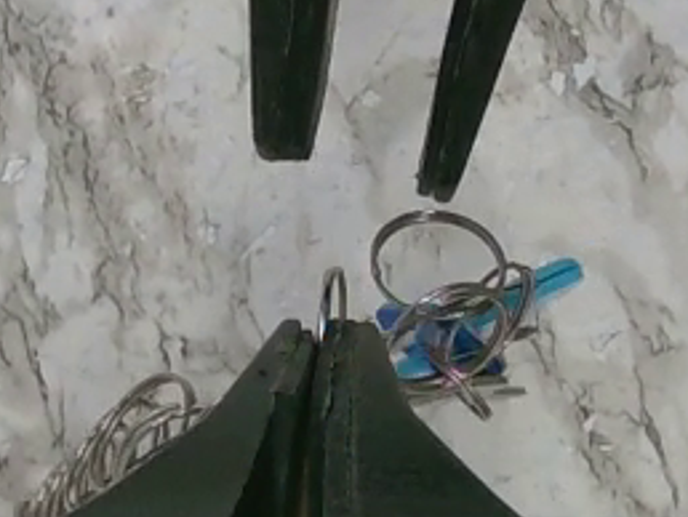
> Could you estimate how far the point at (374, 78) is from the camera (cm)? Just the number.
36.6
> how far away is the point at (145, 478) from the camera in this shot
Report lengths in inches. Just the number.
3.6
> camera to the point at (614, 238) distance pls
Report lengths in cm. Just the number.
36.1
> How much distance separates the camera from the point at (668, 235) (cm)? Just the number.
36.3
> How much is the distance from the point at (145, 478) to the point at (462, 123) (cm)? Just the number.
6.6
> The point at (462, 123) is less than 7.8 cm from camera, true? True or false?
false
